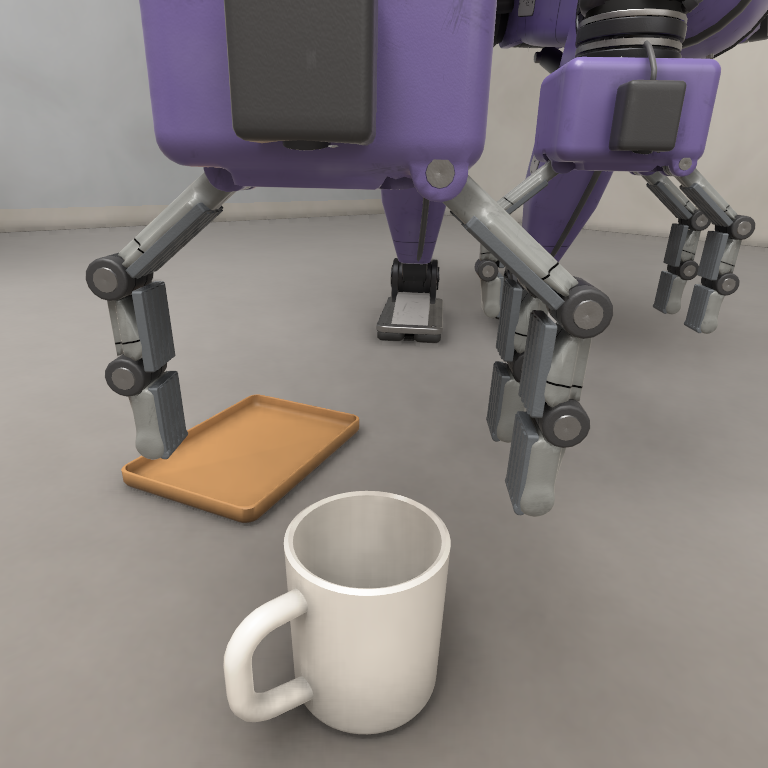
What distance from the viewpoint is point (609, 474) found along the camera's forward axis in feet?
1.570

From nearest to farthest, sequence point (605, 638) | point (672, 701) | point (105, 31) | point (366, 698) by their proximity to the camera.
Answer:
point (366, 698) → point (672, 701) → point (605, 638) → point (105, 31)

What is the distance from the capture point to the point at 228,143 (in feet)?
0.477

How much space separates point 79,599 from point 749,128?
2434mm

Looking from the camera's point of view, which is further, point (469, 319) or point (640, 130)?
point (469, 319)

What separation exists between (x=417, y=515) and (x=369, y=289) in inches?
36.89

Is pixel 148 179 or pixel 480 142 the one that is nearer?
pixel 480 142

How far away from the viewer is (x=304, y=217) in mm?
2731

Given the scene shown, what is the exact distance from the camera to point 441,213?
2.534 feet

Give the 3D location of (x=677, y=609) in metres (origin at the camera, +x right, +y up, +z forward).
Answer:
(0.176, -0.135, 0.332)

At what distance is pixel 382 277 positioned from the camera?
1.306 metres

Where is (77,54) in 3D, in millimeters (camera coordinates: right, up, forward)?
(-1066, 1146, 1926)

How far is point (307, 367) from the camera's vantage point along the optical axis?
0.715 meters

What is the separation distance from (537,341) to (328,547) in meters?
0.173

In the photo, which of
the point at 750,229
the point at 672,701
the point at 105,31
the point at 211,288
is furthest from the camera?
the point at 105,31

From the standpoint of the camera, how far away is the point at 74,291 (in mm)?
1096

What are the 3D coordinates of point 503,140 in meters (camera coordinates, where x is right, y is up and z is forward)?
(0.581, 1.184, 2.692)

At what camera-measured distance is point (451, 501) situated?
0.435m

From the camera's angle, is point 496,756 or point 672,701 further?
point 672,701

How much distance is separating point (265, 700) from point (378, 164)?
0.720 feet

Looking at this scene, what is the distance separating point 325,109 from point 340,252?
158.5cm

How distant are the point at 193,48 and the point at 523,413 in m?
0.144

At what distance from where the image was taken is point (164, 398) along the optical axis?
0.687 feet
